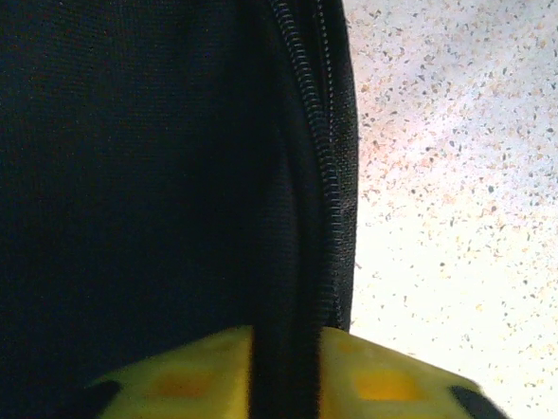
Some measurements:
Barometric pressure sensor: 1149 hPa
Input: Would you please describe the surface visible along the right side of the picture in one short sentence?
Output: It is a pale surface with many small brown and grey speckles.
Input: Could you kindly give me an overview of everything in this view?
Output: A black fabric item, like a bag or case, takes up the left and middle of the view, with a zipper curving down its right side. To its right is a pale, speckled surface that is brightly lit in places. Two yellowish gripper fingers with orange patches show at the bottom edge.
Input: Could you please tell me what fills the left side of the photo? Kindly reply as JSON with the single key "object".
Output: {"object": "black fabric item with a zipper, like a bag or case"}
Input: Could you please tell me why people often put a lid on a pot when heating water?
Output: A lid keeps heat and steam in, so the water boils sooner.
Input: Taking depth into account, what's the distance between the point at (140, 139) and the zipper located at (331, 173)? Roughly is fine. Say it as you would aloud.
Output: Sixty-nine millimetres.
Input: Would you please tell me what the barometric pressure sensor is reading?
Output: The barometric pressure sensor reads 1149 hPa.
